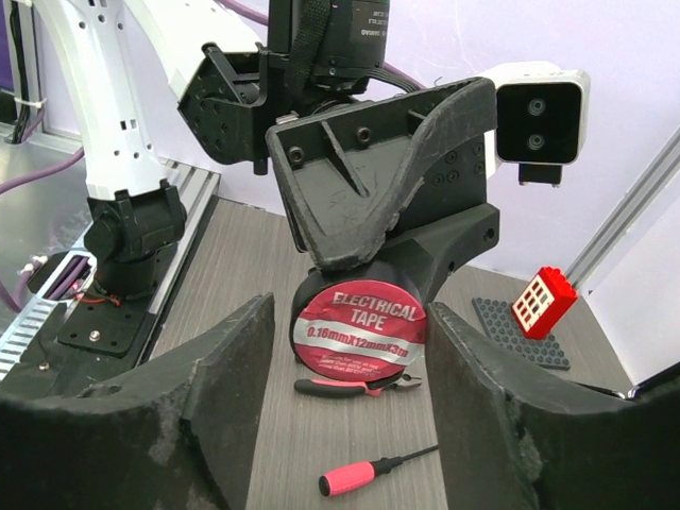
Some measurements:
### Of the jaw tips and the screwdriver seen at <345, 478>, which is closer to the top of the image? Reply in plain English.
The jaw tips are closer to the top edge than the screwdriver seen at <345, 478>.

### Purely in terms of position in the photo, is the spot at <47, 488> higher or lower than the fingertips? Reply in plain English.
In the photo, the spot at <47, 488> appears lower than the fingertips.

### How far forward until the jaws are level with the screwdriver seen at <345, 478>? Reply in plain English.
In the pointing direction, the distance still to close between the jaws and the screwdriver seen at <345, 478> is 3.2 cm.

